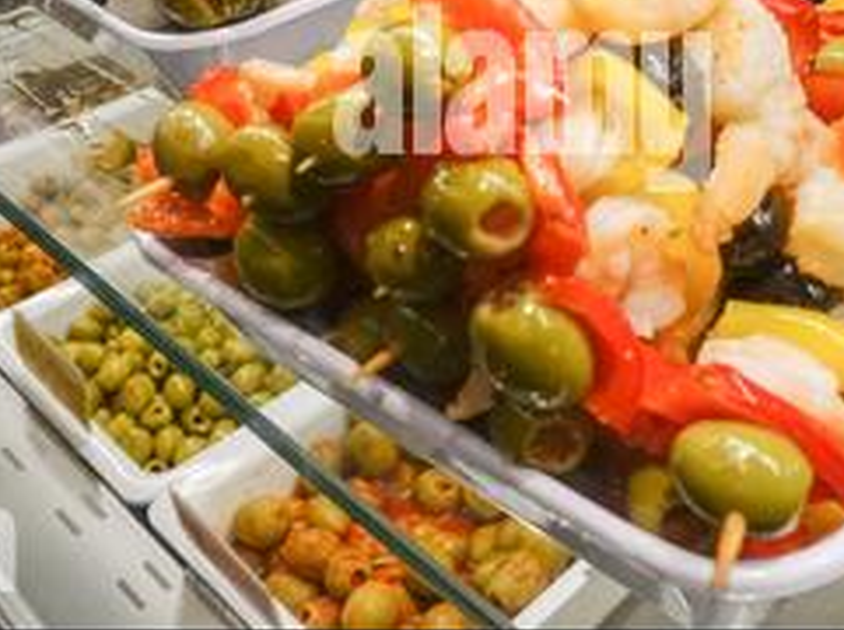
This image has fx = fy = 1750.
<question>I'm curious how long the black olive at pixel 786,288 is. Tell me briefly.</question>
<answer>Probably 2.6 centimetres.</answer>
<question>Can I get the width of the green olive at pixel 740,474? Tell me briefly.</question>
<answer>Approximately 2.0 centimetres.</answer>
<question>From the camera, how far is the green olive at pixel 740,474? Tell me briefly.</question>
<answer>It's 35.3 centimetres away.</answer>
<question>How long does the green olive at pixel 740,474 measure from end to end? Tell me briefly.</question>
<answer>I make the green olive at pixel 740,474 about 2.9 centimetres.</answer>
